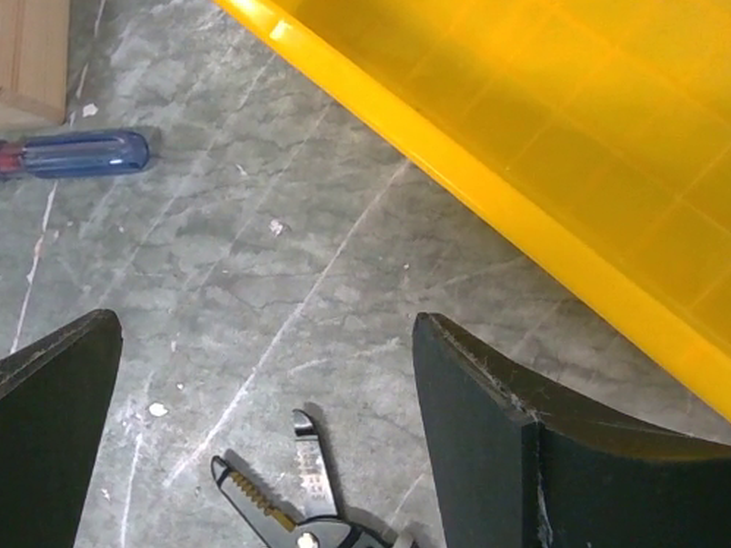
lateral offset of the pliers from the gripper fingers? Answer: 1.7 cm right
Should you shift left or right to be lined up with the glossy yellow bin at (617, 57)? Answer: right
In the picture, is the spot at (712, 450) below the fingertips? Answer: yes
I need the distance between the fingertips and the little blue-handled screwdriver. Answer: approx. 16.8 cm
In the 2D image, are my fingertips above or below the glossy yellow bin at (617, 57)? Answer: below
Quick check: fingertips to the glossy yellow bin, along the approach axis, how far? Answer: approx. 11.2 cm
